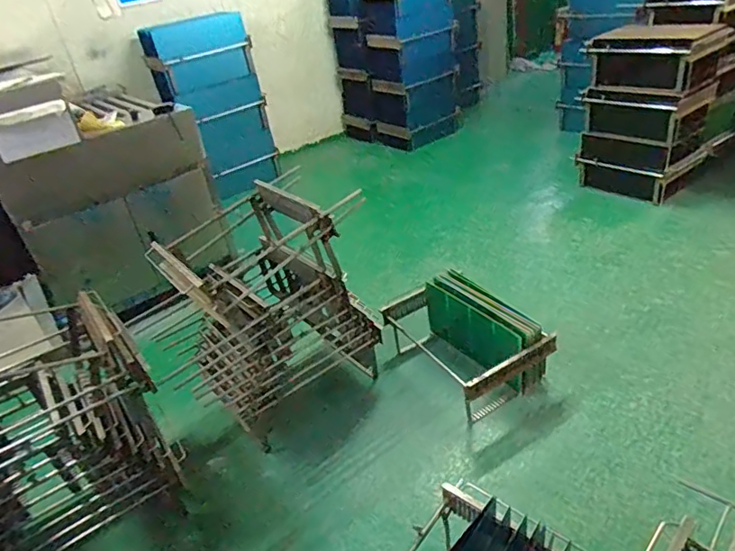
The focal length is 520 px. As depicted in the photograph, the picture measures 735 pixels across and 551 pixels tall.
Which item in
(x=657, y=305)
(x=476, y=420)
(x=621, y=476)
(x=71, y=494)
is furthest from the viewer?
(x=657, y=305)

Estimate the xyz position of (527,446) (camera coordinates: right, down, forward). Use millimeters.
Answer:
(567, 605, 1850)

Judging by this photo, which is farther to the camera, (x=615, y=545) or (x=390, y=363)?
(x=390, y=363)

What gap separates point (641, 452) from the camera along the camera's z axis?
177.1 centimetres

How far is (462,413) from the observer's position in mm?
2002

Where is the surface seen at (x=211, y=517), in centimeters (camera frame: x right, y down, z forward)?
(-50.7, 78.5, 169.5)

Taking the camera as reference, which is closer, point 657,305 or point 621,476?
point 621,476

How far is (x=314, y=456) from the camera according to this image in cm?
188.5

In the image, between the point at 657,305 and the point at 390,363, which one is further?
the point at 657,305

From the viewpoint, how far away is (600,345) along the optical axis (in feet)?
7.28

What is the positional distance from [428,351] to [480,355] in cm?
26.9

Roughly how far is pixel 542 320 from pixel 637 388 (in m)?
0.51

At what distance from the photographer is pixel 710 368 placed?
2.06 m

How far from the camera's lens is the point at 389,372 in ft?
7.17

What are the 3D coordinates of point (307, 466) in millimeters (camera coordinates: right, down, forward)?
(-214, 682, 1862)

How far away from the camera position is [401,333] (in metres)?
2.29

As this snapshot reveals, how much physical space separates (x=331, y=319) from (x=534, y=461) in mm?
860

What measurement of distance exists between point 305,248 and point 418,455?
2.776 ft

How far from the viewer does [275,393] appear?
6.123 ft

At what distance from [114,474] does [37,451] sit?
0.792ft

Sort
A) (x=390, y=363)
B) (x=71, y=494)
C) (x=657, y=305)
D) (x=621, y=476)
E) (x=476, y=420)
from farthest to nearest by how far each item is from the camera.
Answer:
(x=657, y=305) > (x=390, y=363) > (x=476, y=420) > (x=621, y=476) > (x=71, y=494)

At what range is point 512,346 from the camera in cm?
190.5

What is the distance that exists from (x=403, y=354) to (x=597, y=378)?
78.6 centimetres
